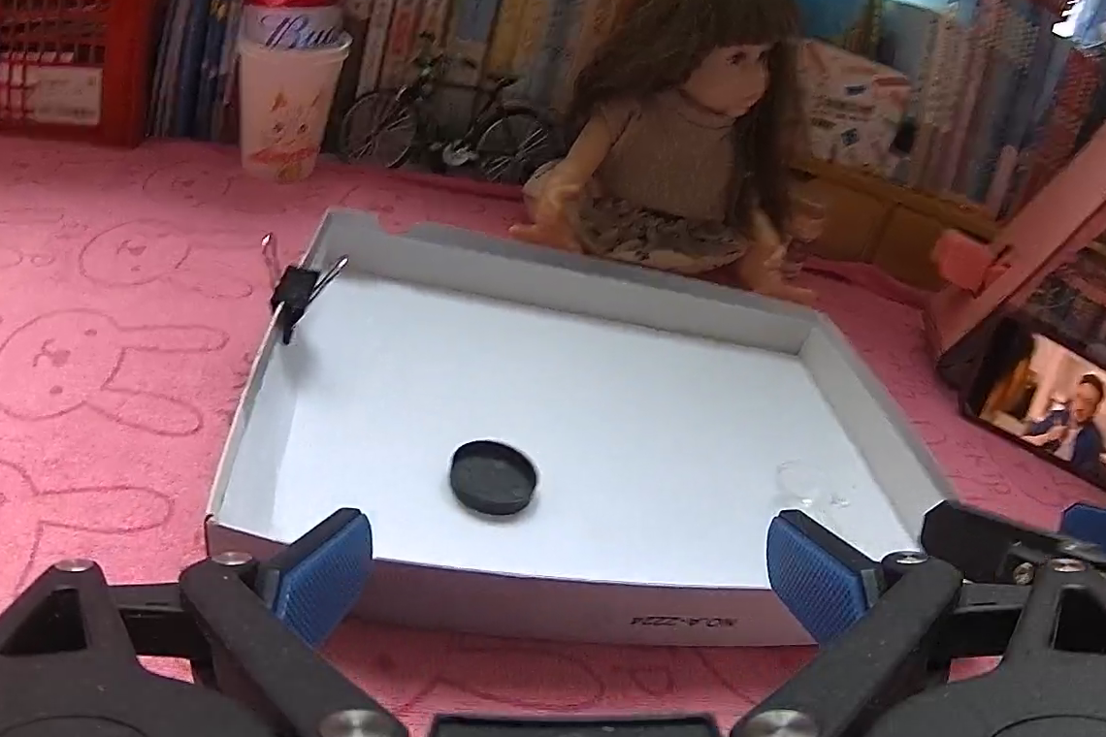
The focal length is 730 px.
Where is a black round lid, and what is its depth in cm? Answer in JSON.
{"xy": [494, 476], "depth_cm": 27.8}
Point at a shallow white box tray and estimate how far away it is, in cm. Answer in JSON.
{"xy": [865, 394], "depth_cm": 38.7}
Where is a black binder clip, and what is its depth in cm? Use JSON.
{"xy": [295, 294], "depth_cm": 28.8}
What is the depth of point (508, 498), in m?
0.27
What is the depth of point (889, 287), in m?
0.63
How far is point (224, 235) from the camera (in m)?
0.39
